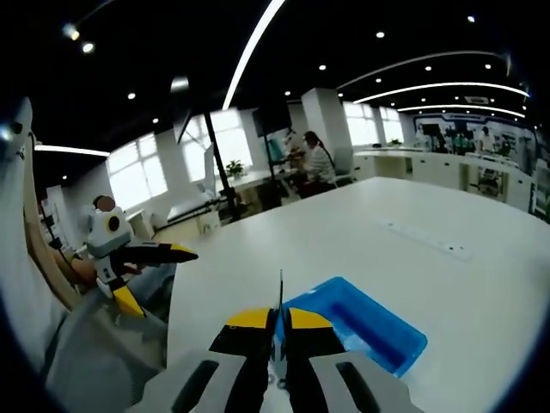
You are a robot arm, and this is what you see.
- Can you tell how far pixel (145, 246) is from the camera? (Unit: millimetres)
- Roughly 228 mm from the viewpoint.
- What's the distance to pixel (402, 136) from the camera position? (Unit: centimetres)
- Maybe 513.6 cm.
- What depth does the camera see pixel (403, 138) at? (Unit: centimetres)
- It's roughly 516.4 cm from the lens.
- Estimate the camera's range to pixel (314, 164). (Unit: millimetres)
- Looks like 2062 mm.
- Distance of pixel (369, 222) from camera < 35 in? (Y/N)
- Y
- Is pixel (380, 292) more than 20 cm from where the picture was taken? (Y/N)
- Y
